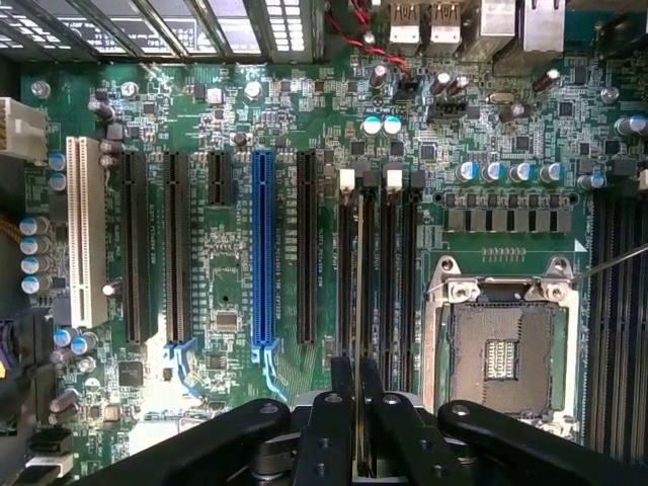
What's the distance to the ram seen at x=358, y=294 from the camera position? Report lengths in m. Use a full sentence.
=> Along the camera's viewing axis, the ram seen at x=358, y=294 is 0.190 m out.
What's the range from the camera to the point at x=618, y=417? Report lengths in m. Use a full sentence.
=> The distance between the lens and the point at x=618, y=417 is 0.197 m.
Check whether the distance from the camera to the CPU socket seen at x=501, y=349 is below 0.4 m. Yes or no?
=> Yes.
